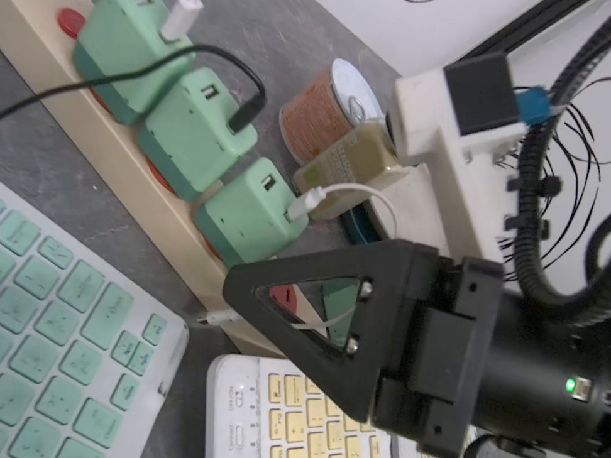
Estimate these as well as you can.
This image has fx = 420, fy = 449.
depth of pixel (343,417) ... 0.25 m
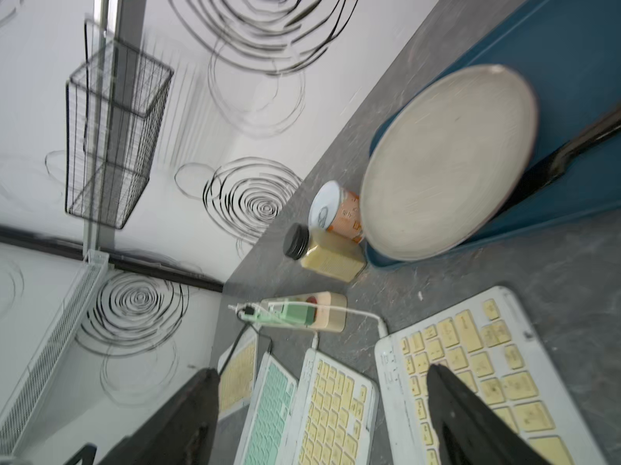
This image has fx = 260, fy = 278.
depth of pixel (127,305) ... 0.86 m
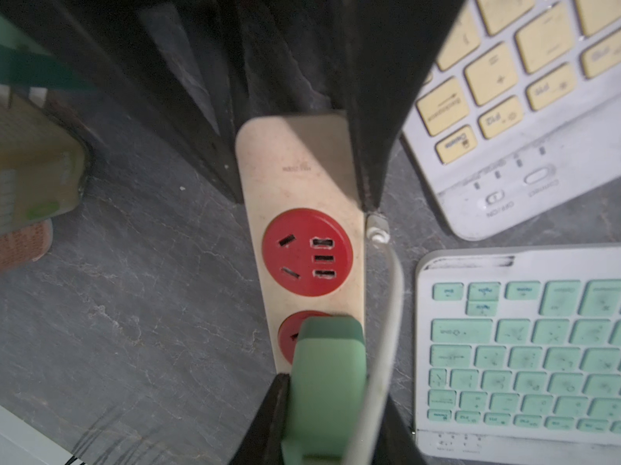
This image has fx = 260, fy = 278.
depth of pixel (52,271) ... 0.19 m
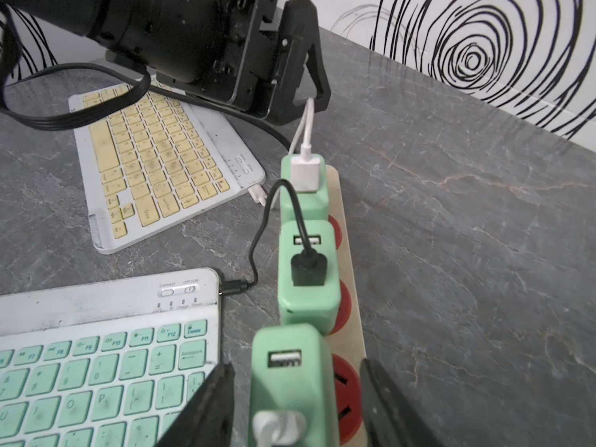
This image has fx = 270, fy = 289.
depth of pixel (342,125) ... 0.30 m
